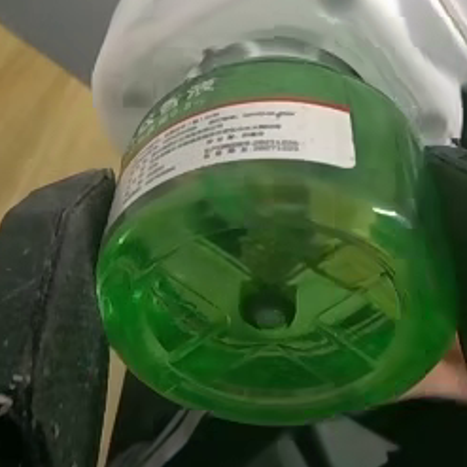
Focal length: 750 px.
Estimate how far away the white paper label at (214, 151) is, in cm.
9.4
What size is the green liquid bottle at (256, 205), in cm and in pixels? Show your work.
Actual size ≈ 4.7 cm
Endpoints: (225, 64), (305, 420)
Size in the image = √((305 - 225)² + (420 - 64)²) = 365 px
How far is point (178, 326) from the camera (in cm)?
9.3
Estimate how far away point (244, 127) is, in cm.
8.8
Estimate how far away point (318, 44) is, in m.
0.106
